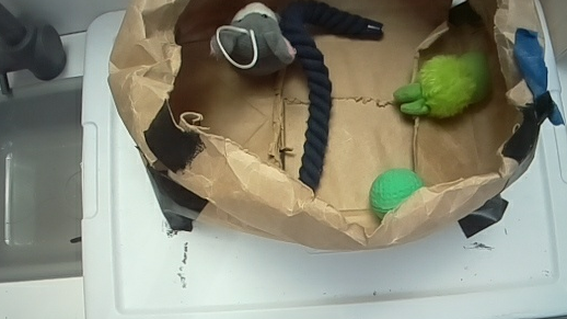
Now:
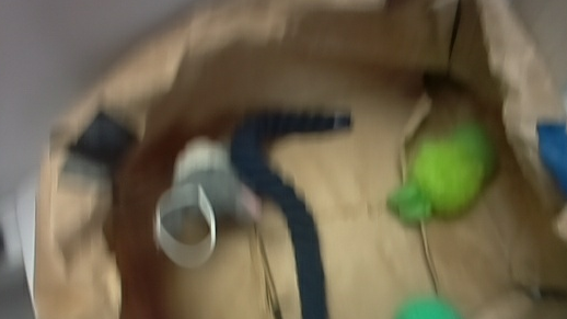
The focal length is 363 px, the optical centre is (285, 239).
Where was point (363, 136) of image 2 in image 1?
[388, 48]
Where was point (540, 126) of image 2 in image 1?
[517, 31]
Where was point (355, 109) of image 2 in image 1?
[386, 26]
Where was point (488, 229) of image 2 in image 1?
[468, 143]
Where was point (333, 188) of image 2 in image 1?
[354, 78]
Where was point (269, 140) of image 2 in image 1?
[314, 26]
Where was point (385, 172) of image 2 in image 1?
[399, 78]
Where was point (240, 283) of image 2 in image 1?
[259, 128]
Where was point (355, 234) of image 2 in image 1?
[361, 116]
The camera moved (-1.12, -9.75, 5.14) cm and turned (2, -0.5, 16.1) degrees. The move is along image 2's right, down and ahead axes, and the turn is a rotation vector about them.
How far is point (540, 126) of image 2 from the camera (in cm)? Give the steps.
Same point in image 1: (517, 31)
Lens distortion: too large to triangulate
Estimated depth ≈ 14.1 cm
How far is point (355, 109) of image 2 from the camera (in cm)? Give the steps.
Same point in image 1: (386, 26)
Lens distortion: too large to triangulate
Estimated depth ≈ 25.2 cm
